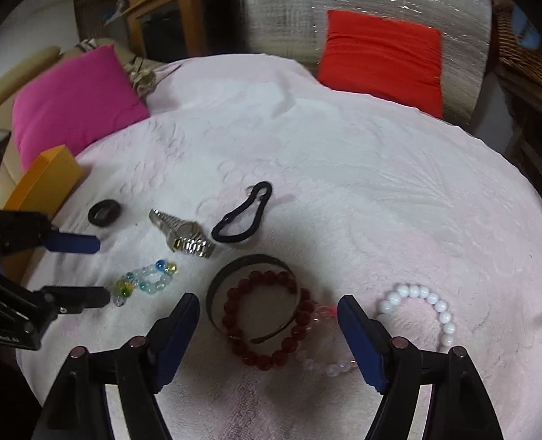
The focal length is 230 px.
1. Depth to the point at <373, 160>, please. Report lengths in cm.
24.3
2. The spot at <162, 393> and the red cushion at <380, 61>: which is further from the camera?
red cushion at <380, 61>
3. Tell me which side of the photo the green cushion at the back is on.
The cushion on the left is pink, not green.
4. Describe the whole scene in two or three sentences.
Several bracelets, bands and a watch-like item are spread out on a pale, speckled surface, with black gripper fingers reaching in from the bottom edge. Another black mechanical part is visible at the left. In the background there are a bright pink cushion and a red cushion-like object.
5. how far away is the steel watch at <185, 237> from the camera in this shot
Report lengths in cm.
18.2
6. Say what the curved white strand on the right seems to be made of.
It seems to be made of white beads strung together.
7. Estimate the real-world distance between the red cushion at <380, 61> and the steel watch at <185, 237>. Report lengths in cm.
71.5
